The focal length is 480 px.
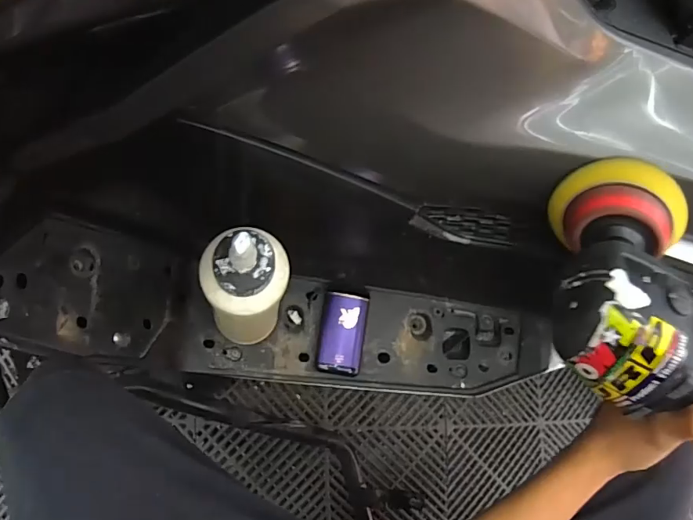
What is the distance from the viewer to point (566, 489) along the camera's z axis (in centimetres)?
27.2

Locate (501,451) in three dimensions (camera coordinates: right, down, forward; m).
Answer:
(0.259, 0.329, 0.750)

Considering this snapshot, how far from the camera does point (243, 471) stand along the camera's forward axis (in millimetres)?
641

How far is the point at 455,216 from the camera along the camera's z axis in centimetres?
36.6

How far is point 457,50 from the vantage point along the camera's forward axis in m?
0.245

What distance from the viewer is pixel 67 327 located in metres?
0.302

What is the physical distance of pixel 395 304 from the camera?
482mm

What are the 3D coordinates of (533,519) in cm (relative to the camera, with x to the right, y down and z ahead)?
(12.0, 17.5, 27.3)

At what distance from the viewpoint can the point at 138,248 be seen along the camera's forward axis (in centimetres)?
38.0

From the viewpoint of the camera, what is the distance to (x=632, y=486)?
0.398 m

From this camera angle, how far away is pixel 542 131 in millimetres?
268
